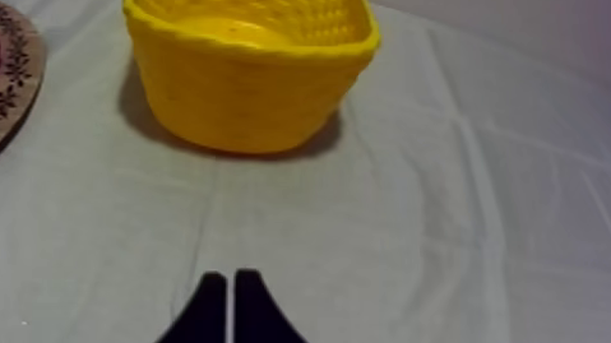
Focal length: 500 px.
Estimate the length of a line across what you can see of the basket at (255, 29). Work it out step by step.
True size ≈ 16.1 cm
Edges: (134, 42), (379, 42)
Size in pixels = 379 − 134 = 245 px
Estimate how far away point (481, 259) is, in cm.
34.2
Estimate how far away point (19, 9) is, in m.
0.455
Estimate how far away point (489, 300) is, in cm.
31.8
